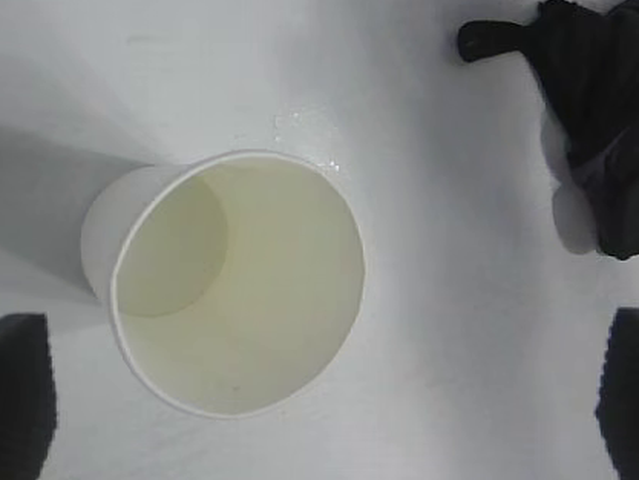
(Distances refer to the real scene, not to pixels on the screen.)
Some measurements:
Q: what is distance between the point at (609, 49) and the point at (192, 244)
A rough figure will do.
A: 20 cm
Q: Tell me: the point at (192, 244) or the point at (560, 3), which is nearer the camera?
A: the point at (192, 244)
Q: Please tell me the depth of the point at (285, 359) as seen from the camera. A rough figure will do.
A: 22 cm
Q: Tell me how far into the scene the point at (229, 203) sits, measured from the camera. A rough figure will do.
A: 27 cm
